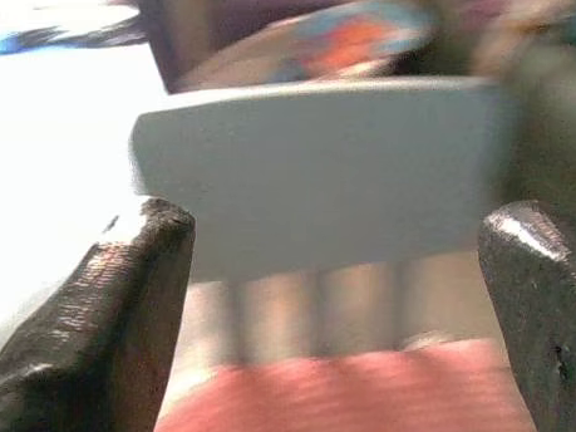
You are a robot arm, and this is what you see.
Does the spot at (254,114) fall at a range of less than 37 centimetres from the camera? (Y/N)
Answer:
N
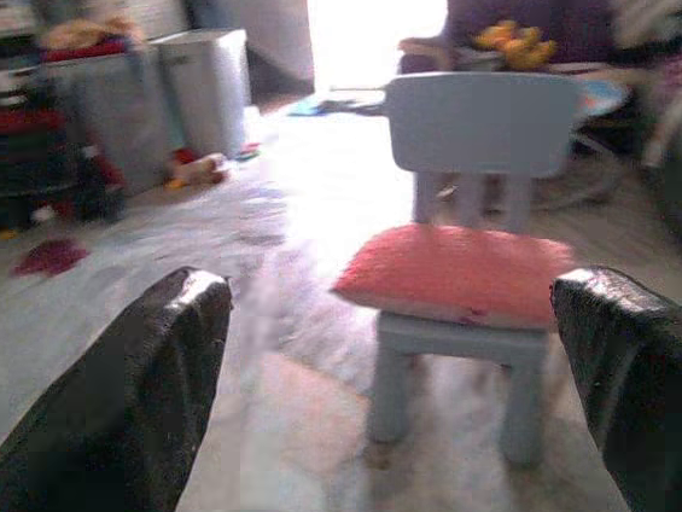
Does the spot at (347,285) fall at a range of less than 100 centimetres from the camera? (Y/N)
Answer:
Y
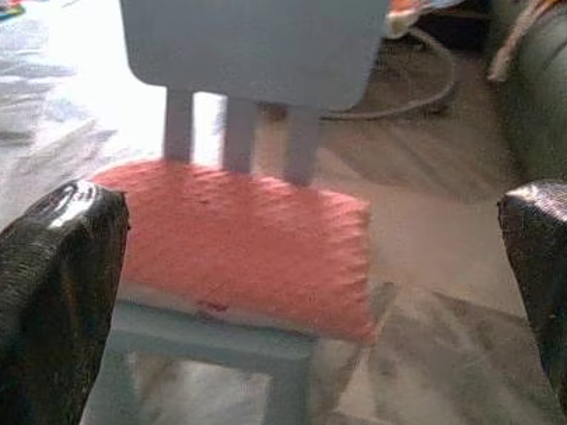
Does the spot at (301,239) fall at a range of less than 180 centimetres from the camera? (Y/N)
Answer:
Y
